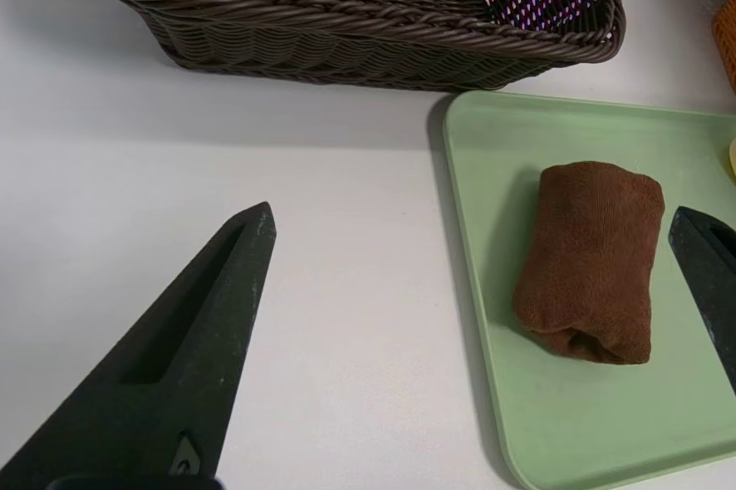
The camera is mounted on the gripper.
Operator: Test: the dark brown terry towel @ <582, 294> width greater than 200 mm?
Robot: No.
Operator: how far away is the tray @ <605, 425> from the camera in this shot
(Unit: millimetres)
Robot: 332 mm.
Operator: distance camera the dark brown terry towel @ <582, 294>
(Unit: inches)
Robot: 12 in.
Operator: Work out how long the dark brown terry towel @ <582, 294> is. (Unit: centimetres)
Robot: 12 cm.
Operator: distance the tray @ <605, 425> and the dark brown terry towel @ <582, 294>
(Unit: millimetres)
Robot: 96 mm.
